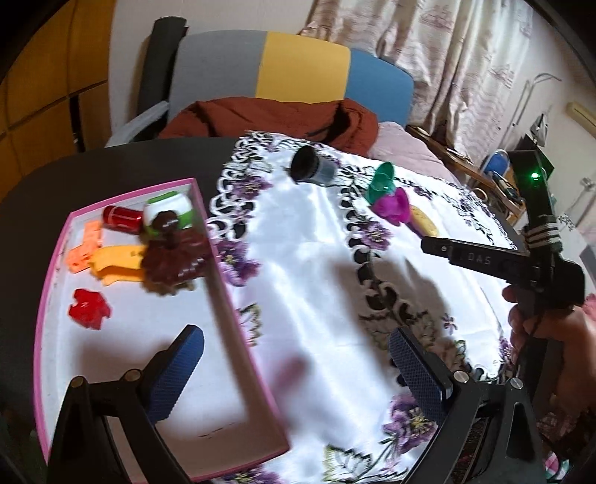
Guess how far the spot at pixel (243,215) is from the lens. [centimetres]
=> 26.6 centimetres
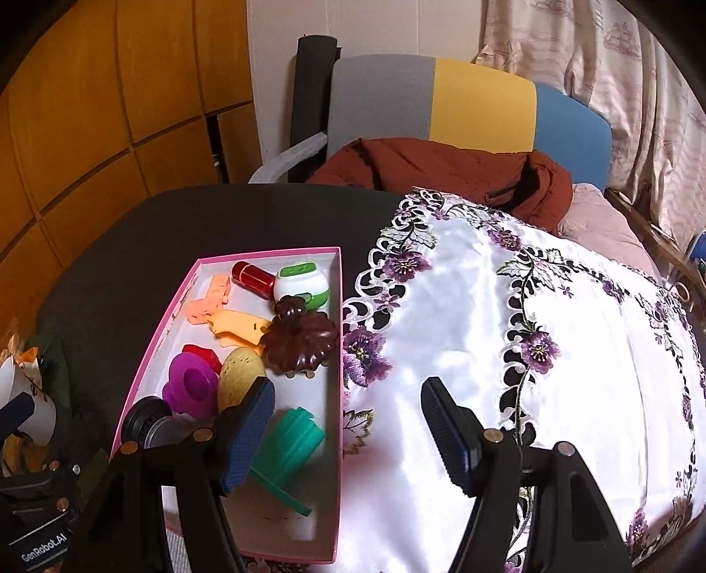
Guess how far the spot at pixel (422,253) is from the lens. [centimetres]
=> 33.3 centimetres
